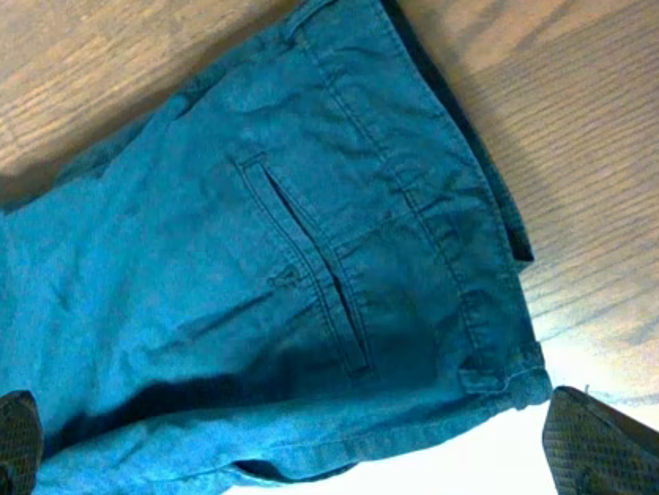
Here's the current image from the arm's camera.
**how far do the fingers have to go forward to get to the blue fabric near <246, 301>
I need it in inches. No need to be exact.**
8 in

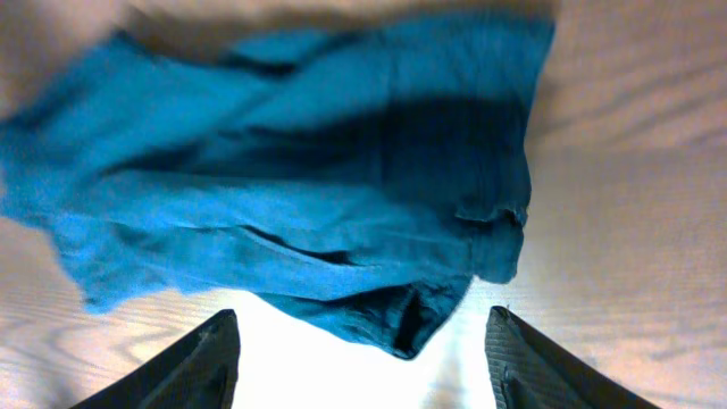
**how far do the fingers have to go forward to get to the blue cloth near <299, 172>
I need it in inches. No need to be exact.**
6 in

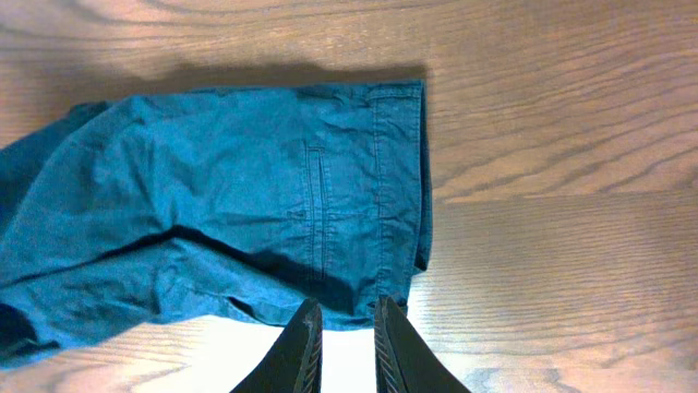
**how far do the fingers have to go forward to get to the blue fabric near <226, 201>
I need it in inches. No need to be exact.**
10 in

